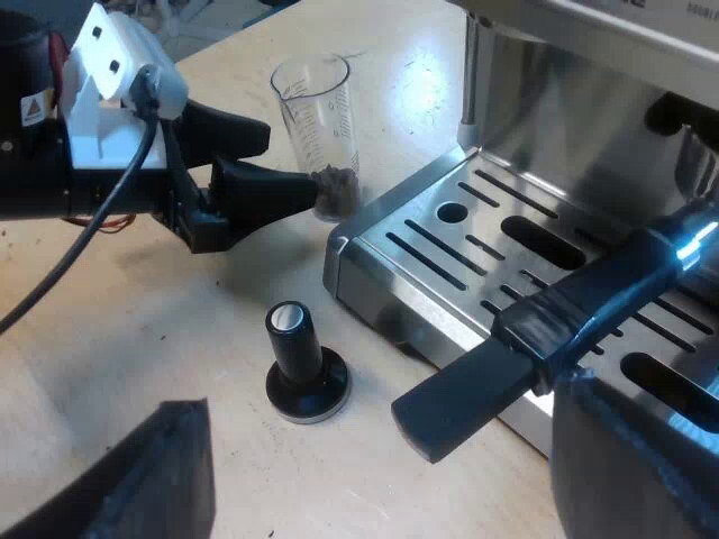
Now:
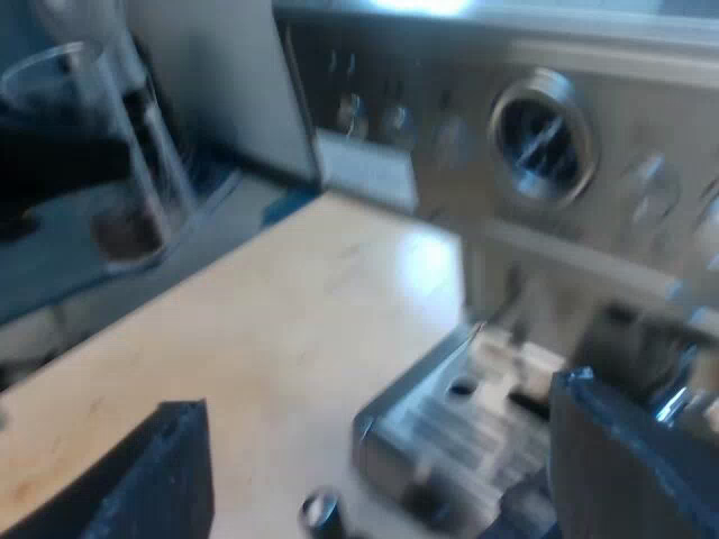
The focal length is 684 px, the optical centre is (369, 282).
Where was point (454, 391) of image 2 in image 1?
[441, 218]
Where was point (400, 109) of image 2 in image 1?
out of view
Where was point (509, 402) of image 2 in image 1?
[501, 233]
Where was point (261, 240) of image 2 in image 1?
[238, 39]
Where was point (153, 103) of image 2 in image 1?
out of view
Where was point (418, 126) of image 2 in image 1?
out of view
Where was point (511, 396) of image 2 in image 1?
[504, 228]
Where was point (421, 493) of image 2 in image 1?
[395, 318]
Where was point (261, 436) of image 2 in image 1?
hidden
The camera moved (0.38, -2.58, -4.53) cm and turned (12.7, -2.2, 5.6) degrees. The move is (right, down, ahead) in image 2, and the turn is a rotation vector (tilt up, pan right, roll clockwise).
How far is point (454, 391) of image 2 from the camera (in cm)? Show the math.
In image 1: (441, 218)
Lens distortion: small
With the camera's turn undone = (441, 218) rotated by (-12.7, 2.2, -5.6) degrees = (469, 362)
Shift in y = 362 − 391 = -29 px
Pixels from centre = 362 − 282 = 80 px
Depth = (focal length × move down − pixels from centre × move ahead) / shift = (684 × (-2.58) − 80 × (-4.53)) / (-29) = (-1764.72 − (-362.4)) / (-29) = -1402.32 / (-29) = 48.4 cm
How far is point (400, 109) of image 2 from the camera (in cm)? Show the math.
In image 1: out of view, so can't triangulate
Estimated depth ≈ 29.0 cm
